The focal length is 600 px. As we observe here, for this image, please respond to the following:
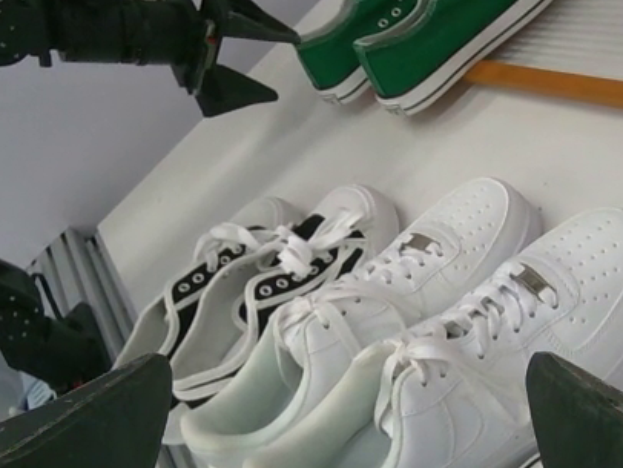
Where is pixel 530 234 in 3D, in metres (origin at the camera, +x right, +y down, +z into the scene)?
(0.153, 0.000, 0.412)

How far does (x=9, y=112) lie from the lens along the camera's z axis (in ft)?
2.748

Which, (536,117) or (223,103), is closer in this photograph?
(536,117)

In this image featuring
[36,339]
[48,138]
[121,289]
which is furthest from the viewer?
[48,138]

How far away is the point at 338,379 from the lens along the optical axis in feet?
1.165

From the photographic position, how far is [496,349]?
1.032ft

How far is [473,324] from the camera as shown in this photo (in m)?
0.323

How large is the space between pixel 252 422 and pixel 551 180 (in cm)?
28.7

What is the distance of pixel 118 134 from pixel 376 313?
0.656 m

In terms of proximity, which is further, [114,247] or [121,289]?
[114,247]

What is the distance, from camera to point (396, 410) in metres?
0.294

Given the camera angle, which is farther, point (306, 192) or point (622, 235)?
point (306, 192)

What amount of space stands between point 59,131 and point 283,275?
0.549 metres

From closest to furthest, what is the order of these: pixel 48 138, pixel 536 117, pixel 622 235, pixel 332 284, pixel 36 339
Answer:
1. pixel 622 235
2. pixel 332 284
3. pixel 536 117
4. pixel 36 339
5. pixel 48 138

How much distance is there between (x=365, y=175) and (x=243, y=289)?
0.175 meters

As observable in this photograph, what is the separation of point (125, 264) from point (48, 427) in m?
0.701

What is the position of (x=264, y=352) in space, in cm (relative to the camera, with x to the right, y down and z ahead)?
(-3.1, 7.8, 39.7)

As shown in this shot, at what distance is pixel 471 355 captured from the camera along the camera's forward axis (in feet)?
1.017

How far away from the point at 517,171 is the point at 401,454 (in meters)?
0.277

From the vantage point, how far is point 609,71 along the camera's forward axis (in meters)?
0.485

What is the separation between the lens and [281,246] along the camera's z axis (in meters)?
0.488

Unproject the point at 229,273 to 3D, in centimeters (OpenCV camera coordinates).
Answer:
(-6.6, 3.3, 49.6)

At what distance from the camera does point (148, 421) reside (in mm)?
132
